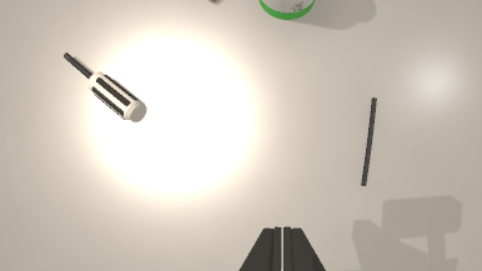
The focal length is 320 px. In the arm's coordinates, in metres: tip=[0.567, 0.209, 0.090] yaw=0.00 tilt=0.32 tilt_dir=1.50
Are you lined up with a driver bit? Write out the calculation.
Driver bit: at (368, 141)
Going straight down, the gripper lands at: (277, 192)
Offset right in the image ≈ 0.076 m
Offset up in the image ≈ 0.042 m
Image right, in the arm's axes = (cos(yaw), sin(yaw)) = (cos(0.00), sin(0.00)) = (1.000, 0.000)
Image up, in the arm's axes = (-sin(yaw), cos(yaw)) = (0.000, 1.000)
Move = offset right × image right + offset up × image up = 0.076 × (1.000, 0.000) + 0.042 × (0.000, 1.000) = (0.076, 0.042) m
Goal = tip + move = (0.567, 0.209) + (0.076, 0.042) = (0.643, 0.251) m
Length of the move = √(0.076² + 0.042²) = 0.087 m
Lined up (within 0.02 m)? 0.087 ≥ 0.02, so no
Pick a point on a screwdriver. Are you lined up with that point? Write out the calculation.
Screwdriver: at (109, 91)
Going straight down, the gripper lands at: (277, 192)
Offset right in the image ≈ -0.144 m
Offset up in the image ≈ 0.082 m
Image right, in the arm's axes = (cos(yaw), sin(yaw)) = (cos(0.00), sin(0.00)) = (1.000, 0.000)
Image up, in the arm's axes = (-sin(yaw), cos(yaw)) = (0.000, 1.000)
Move = offset right × image right + offset up × image up = -0.144 × (1.000, 0.000) + 0.082 × (0.000, 1.000) = (-0.144, 0.082) m
Goal = tip + move = (0.567, 0.209) + (-0.144, 0.082) = (0.423, 0.291) m
Length of the move = √((-0.144)² + 0.082²) = 0.166 m
Lined up (within 0.02 m)? 0.166 ≥ 0.02, so no
